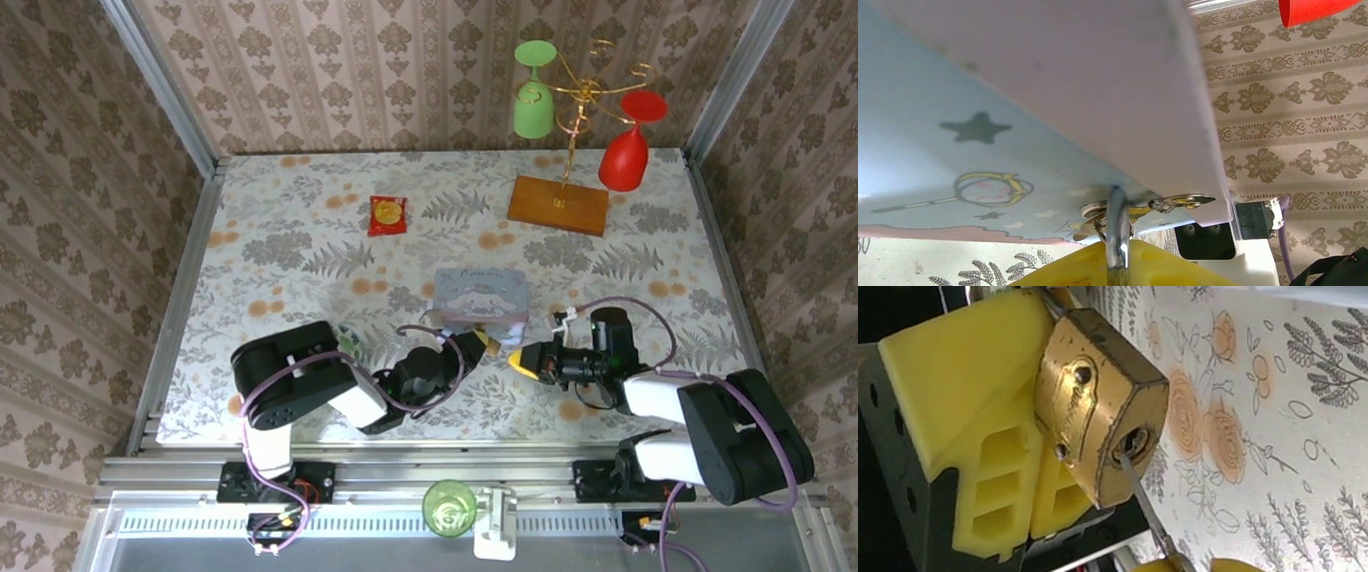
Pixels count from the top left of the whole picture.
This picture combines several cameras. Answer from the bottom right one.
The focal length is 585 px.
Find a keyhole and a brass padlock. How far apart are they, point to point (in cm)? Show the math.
Keyhole: pixel (1132, 444), depth ≈ 10.8 cm
Brass padlock: pixel (1094, 403), depth ≈ 10.5 cm
Difference across the image ≈ 1.0 cm
Depth difference = 10.8 − 10.5 = 0.3 cm
Straight-line distance = √(difference across the image² + depth difference²) = √(1.0² + 0.3²) = 1.0 cm
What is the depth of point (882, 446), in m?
0.137
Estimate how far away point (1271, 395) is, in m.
0.174
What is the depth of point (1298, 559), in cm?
17.2
